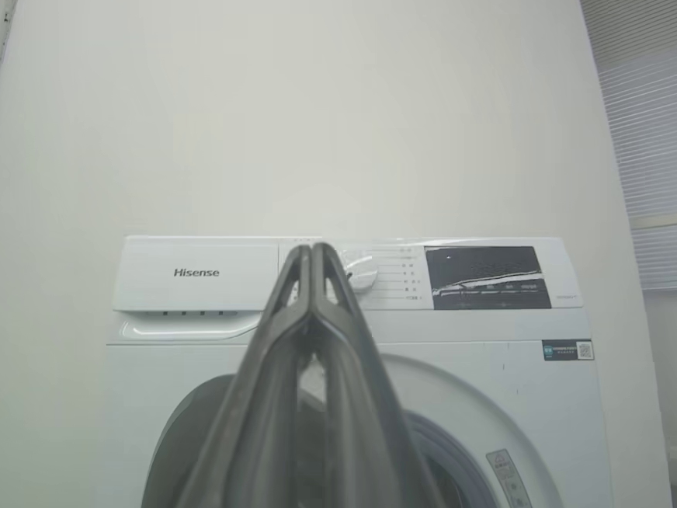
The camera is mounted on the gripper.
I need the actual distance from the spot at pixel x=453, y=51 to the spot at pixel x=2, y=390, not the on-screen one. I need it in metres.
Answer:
1.51
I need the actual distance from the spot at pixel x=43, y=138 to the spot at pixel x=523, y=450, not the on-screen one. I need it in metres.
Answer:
1.33
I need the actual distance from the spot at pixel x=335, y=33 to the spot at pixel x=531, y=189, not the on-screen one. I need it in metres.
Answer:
0.76
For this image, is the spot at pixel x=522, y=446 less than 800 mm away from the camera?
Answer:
Yep.
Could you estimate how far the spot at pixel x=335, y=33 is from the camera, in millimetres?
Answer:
1180
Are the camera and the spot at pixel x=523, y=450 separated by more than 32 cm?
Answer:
Yep.
